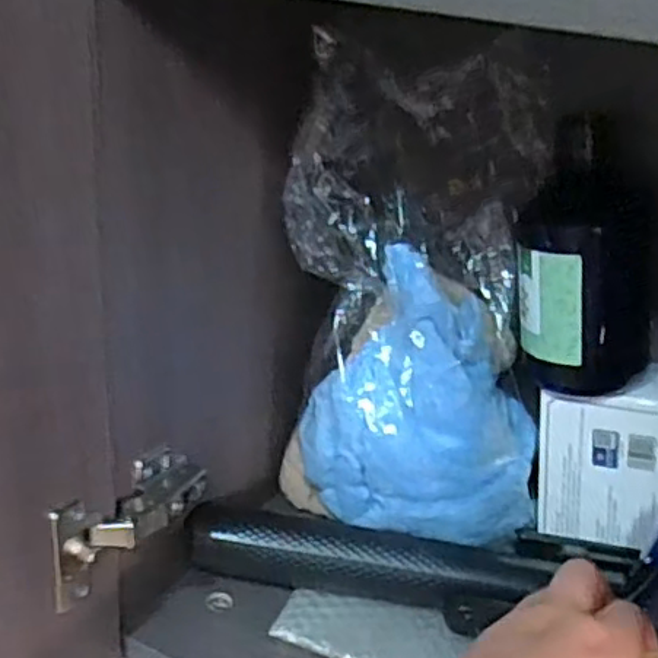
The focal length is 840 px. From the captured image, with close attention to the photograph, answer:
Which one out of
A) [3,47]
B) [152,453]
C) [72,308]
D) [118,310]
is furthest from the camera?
[152,453]

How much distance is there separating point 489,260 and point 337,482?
168 millimetres

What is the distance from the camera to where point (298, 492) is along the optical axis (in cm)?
58.3

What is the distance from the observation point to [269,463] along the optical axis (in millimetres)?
581

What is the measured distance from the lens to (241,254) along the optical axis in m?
0.505

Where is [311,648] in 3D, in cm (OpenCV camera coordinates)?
(-1.0, 18.0, 47.2)

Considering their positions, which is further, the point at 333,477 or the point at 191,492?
the point at 333,477

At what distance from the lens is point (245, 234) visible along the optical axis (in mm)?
503

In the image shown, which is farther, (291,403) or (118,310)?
(291,403)

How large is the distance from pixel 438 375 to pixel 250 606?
18.2 cm

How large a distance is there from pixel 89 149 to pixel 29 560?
0.192m

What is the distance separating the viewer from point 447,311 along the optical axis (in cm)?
47.5

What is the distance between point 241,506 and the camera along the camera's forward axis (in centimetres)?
56.5

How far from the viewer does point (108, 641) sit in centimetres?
46.7

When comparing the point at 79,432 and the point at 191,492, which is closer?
the point at 79,432

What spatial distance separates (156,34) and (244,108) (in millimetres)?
83

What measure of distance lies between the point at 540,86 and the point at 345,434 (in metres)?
0.233

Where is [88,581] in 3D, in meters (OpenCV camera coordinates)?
(-0.122, 0.129, 0.433)

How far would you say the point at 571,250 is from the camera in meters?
0.468

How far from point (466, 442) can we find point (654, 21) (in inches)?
11.22

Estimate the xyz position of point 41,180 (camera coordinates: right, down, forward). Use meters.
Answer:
(-0.113, -0.059, 0.341)

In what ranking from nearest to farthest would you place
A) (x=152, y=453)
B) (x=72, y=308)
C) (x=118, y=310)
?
(x=72, y=308) < (x=118, y=310) < (x=152, y=453)

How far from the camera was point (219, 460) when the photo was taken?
0.528 m
